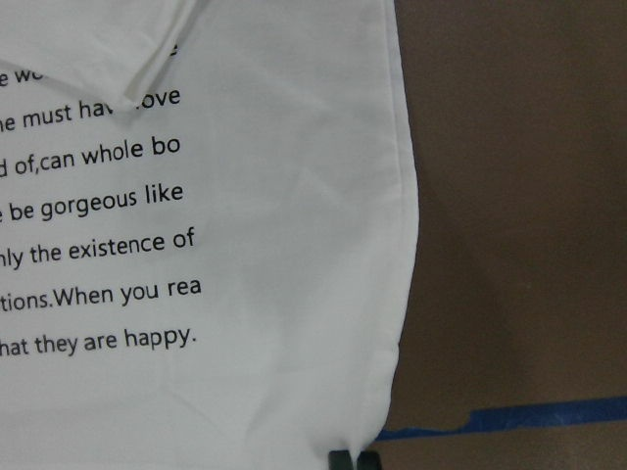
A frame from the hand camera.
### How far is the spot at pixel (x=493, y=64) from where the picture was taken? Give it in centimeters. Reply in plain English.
Close to 19.5 cm.

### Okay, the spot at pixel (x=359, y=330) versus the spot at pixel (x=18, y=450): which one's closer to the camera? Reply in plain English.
It looks like the spot at pixel (x=359, y=330) is nearer.

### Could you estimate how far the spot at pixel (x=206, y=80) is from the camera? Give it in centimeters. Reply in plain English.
Around 21.1 cm.

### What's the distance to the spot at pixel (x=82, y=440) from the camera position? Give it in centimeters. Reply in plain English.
The depth is 22.3 cm.

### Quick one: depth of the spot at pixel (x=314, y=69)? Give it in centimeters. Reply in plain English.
20.3 cm from the camera.

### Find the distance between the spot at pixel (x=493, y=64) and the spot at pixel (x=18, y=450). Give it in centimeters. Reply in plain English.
I get 29.4 cm.

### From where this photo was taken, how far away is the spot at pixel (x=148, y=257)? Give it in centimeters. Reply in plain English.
About 21.6 cm.

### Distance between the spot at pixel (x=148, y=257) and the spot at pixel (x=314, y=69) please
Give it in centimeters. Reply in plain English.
Estimated: 11.7 cm.

